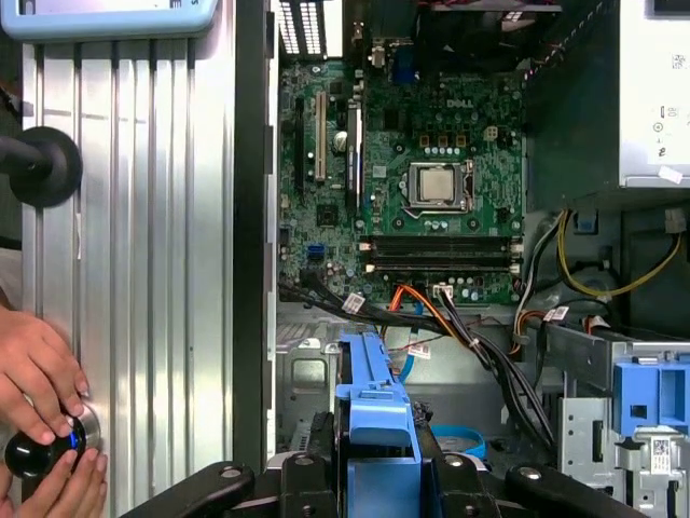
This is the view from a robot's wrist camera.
The camera is separated from the spot at pixel (570,142) by 0.350 m.
Relative to the camera, the spot at pixel (78,180) sits at a depth of 0.443 m.
The camera's distance to the spot at pixel (378,123) comes out to 0.428 m.
